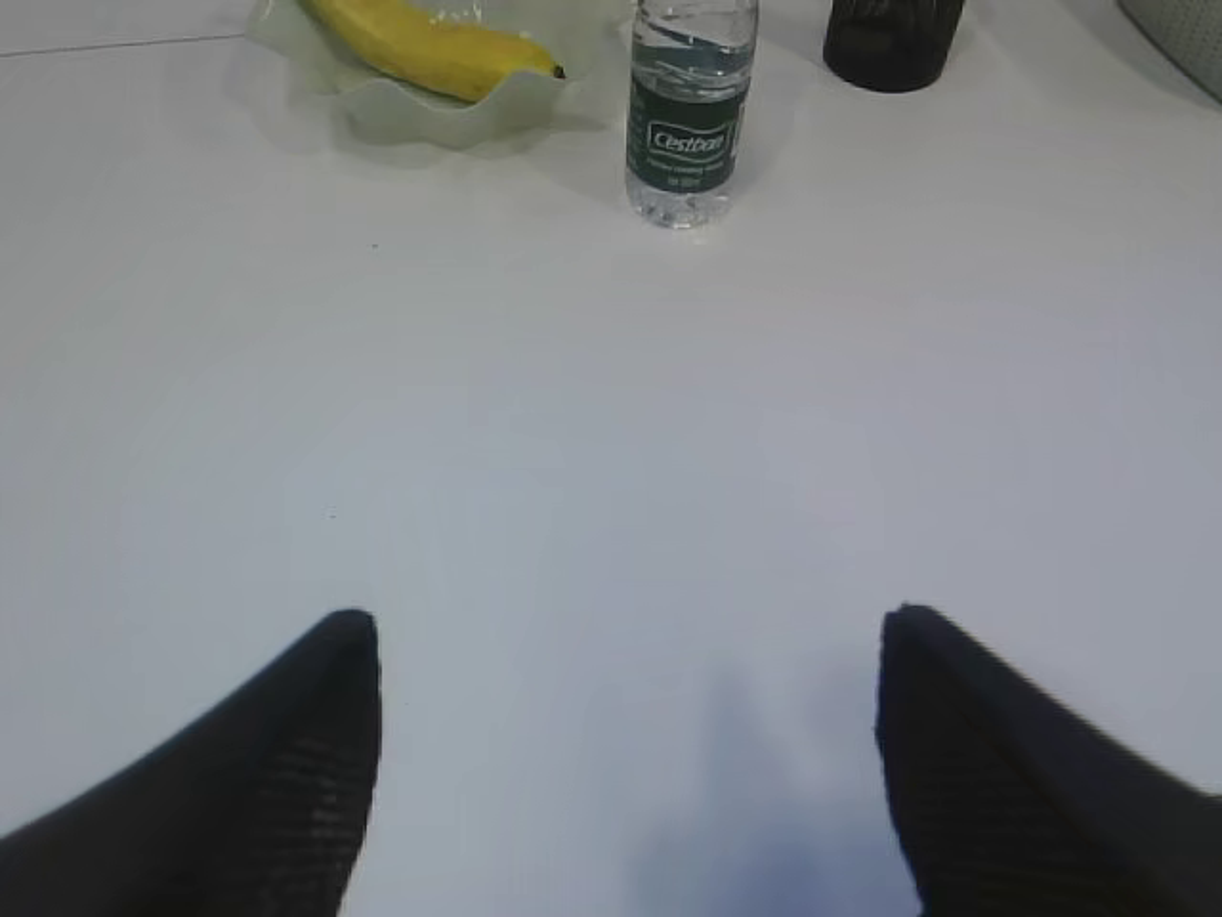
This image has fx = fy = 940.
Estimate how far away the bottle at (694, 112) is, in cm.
47.0
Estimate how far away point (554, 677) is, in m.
0.348
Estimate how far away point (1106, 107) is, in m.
0.600
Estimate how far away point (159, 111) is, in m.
0.564
